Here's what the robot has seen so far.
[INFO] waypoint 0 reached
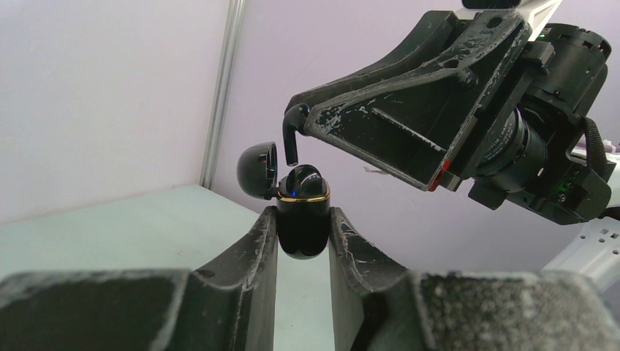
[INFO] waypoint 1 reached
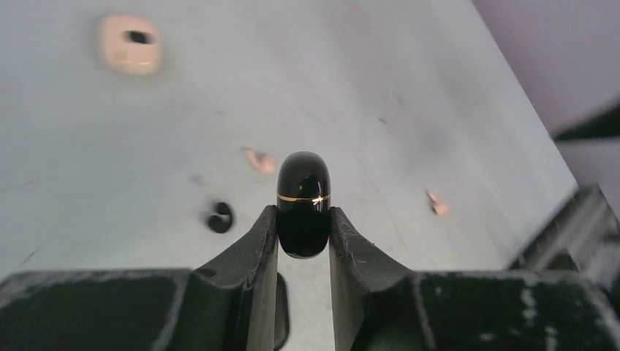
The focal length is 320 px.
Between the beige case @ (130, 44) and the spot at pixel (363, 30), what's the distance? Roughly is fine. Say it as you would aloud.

Thirty centimetres.

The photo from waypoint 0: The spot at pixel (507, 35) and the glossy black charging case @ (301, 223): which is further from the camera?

The spot at pixel (507, 35).

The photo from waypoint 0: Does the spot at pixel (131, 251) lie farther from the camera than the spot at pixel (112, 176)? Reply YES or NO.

NO.

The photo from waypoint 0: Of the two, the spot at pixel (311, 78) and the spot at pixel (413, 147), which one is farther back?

The spot at pixel (311, 78).

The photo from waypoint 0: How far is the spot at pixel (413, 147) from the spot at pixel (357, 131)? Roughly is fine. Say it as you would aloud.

Four centimetres.

